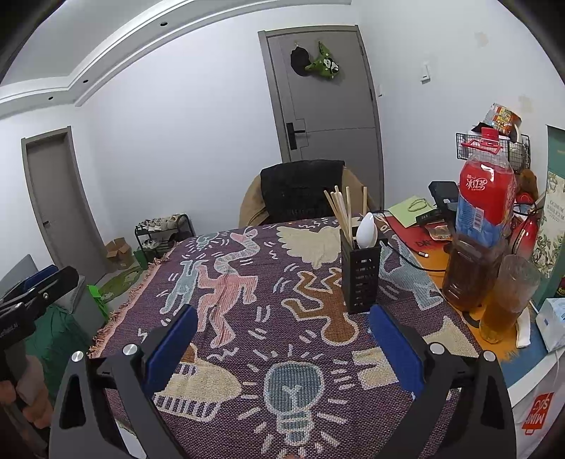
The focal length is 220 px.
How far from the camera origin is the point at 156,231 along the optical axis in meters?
1.894

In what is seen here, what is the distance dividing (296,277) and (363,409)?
297 mm

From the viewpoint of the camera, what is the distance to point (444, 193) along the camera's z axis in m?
0.432

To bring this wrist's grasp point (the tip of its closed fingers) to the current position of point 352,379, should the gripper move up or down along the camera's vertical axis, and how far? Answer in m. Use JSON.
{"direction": "down", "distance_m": 0.141}

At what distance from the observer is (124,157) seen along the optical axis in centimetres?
173.9

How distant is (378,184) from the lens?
5.935ft

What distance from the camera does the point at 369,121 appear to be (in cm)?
154.4

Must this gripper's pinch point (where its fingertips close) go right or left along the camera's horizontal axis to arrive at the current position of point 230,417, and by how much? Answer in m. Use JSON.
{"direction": "left", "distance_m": 0.067}

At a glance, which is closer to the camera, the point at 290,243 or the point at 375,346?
the point at 375,346

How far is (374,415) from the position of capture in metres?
0.177

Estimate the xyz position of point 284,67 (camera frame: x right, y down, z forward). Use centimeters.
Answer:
(2.1, -144.9, 136.5)

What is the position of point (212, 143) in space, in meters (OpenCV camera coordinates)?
(-0.619, -0.876, 1.705)

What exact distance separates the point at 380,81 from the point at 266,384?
6.303 ft

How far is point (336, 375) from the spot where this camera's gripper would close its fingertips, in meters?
0.192

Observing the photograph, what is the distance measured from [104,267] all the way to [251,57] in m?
2.954

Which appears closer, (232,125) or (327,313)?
(327,313)

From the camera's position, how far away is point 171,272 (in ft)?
1.816

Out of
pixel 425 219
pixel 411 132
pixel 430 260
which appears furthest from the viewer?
pixel 411 132

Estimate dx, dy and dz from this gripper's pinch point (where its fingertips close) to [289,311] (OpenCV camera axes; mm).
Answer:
(11, 84, 237)

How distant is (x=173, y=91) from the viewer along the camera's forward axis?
1457mm

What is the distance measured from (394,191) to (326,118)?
0.826m

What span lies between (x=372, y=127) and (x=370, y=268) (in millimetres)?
1766

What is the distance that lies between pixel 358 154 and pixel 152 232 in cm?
208.7

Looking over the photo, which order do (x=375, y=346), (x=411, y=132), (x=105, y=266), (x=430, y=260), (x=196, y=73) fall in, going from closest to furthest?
(x=375, y=346) → (x=430, y=260) → (x=411, y=132) → (x=196, y=73) → (x=105, y=266)

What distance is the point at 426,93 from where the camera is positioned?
0.746 meters

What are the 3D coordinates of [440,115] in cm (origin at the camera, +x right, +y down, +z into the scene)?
(77.3, -61.9, 71.3)

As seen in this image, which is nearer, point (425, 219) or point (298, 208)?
point (425, 219)
